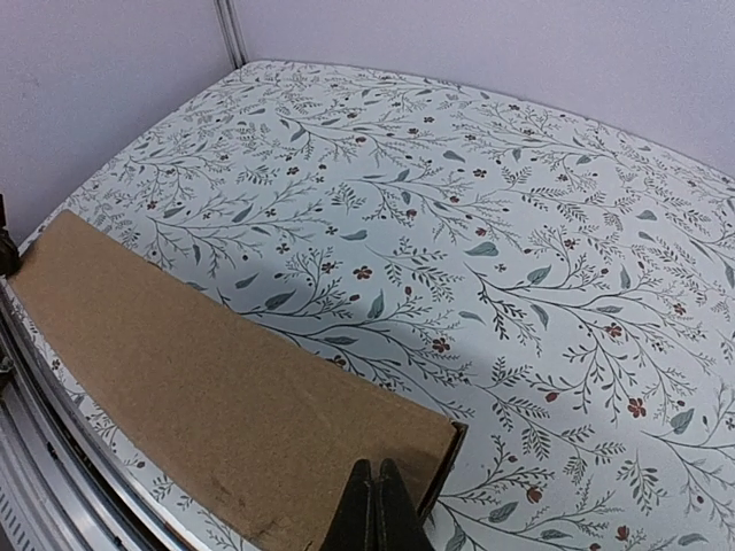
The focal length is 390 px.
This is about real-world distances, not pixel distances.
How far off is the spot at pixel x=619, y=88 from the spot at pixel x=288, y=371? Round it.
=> 0.61 m
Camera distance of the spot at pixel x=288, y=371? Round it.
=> 0.12 m
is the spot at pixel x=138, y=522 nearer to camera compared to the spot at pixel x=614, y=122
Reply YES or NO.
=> YES
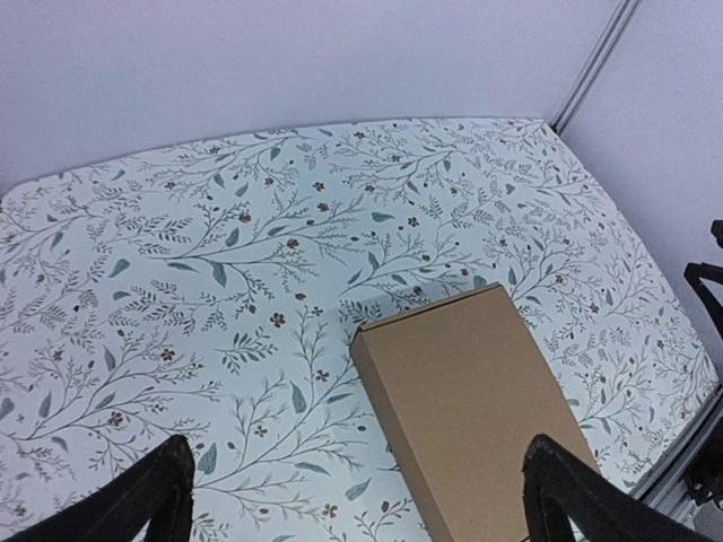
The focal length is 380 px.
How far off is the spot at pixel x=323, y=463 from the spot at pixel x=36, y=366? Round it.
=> 0.34 m
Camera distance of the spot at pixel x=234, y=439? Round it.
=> 0.34 m
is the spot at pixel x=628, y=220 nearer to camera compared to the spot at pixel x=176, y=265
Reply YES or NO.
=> NO
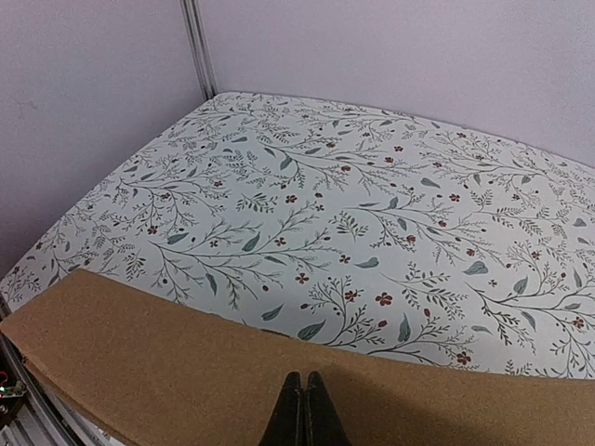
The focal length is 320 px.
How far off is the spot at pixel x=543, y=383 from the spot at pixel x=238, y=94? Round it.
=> 0.82 m
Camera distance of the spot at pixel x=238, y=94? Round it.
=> 0.76 m
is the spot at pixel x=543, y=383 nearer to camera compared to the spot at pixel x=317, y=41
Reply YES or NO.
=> YES
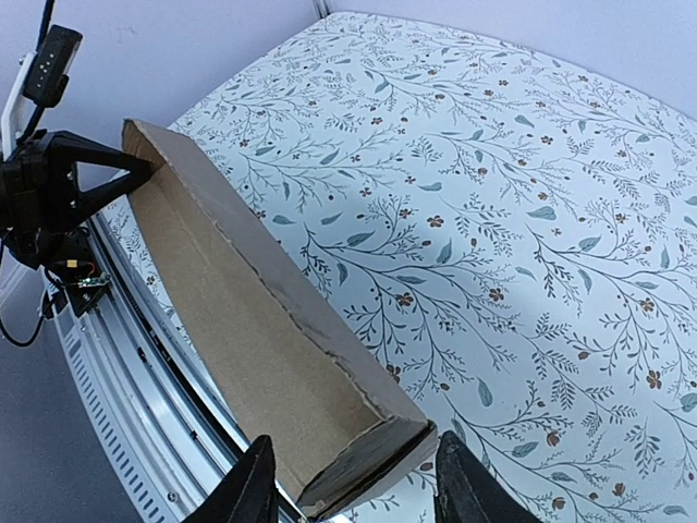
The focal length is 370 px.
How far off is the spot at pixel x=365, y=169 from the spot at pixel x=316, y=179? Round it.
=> 0.06 m
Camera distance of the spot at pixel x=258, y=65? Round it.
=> 0.69 m
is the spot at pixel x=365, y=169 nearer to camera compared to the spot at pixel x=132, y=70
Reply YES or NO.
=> YES
